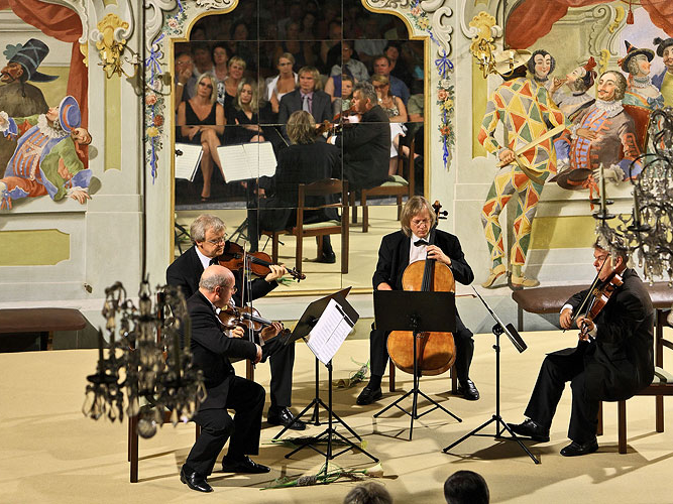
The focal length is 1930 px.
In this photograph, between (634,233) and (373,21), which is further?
(373,21)

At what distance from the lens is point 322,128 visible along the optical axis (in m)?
16.7

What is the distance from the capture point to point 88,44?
1584 centimetres

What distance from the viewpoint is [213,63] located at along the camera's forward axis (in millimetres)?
16286

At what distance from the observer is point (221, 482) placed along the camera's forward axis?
32.7 feet

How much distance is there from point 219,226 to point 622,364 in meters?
2.52

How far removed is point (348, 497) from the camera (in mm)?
6275

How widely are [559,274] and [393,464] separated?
23.1 ft

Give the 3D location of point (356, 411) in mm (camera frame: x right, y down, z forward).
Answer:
(130, 1031, 12474)

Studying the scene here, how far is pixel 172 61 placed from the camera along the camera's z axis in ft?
53.0

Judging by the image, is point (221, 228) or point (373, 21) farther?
point (373, 21)

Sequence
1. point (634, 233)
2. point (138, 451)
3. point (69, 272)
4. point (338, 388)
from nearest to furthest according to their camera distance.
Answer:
point (634, 233)
point (138, 451)
point (338, 388)
point (69, 272)

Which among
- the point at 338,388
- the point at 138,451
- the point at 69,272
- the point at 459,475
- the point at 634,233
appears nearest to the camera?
the point at 459,475

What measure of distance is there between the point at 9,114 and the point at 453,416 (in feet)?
18.0

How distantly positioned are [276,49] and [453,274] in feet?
15.2

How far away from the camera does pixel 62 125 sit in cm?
1590

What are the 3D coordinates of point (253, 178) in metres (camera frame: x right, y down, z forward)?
(-0.71, -0.63, 16.53)

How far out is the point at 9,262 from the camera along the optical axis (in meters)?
15.9

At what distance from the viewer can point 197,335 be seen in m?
9.68

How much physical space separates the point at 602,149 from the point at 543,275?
48.6 inches

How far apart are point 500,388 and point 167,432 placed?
109 inches

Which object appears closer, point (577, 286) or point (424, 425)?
point (424, 425)

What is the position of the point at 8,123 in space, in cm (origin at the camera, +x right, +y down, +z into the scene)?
(-268, -105, 1578)
